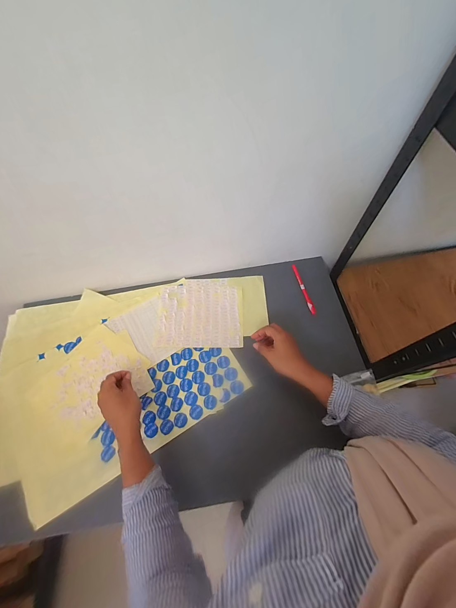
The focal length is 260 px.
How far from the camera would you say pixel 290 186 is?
583mm

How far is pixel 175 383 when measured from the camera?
0.578 meters

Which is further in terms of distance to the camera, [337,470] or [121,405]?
[121,405]

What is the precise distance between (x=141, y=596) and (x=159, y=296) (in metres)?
0.517

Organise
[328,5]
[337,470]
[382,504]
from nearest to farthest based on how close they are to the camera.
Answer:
[382,504], [337,470], [328,5]

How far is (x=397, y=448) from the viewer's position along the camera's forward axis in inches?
11.07

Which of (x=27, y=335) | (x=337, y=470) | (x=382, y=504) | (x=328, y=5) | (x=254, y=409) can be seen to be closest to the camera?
(x=382, y=504)

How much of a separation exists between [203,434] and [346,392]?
308mm

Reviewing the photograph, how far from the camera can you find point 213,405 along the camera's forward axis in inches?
21.82

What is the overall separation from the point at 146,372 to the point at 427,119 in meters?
0.646

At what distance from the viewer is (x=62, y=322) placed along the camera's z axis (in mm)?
657

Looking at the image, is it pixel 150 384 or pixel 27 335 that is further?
pixel 27 335

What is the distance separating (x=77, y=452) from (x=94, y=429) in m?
0.049

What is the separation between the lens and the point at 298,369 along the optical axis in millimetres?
478

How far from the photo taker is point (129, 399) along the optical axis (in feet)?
1.600

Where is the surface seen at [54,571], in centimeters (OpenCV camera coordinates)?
(-73.0, 112.7, 110.3)

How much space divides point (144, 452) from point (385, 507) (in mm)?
365

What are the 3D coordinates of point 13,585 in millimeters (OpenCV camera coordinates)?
(-747, 979, 909)

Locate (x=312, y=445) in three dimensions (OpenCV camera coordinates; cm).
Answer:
(17.6, 29.5, 54.6)

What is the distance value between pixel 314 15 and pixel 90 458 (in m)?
0.859

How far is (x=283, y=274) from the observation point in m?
0.683

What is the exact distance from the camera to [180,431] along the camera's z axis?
0.540m

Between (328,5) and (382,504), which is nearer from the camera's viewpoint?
(382,504)
